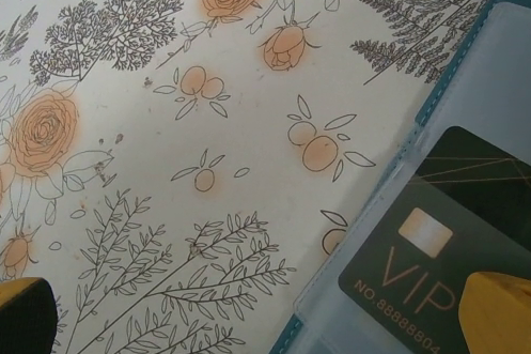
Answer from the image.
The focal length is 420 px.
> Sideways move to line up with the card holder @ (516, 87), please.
right by 7.5 centimeters
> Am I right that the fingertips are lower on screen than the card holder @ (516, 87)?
yep
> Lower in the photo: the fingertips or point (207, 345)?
point (207, 345)
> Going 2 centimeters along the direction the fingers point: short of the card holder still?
yep
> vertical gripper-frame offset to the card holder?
up by 3.4 centimeters
